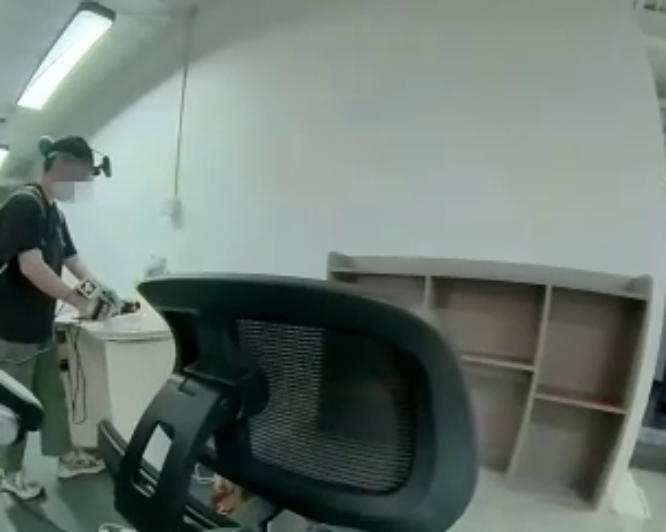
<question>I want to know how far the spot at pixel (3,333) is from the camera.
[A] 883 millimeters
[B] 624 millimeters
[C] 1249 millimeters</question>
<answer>A</answer>
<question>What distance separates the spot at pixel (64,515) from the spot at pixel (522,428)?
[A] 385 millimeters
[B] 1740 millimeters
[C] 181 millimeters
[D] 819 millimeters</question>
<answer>B</answer>
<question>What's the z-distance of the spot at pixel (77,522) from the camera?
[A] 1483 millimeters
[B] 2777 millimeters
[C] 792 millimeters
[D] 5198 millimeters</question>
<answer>C</answer>
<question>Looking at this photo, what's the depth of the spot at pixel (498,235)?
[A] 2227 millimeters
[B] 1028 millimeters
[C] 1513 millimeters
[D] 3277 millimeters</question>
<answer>B</answer>
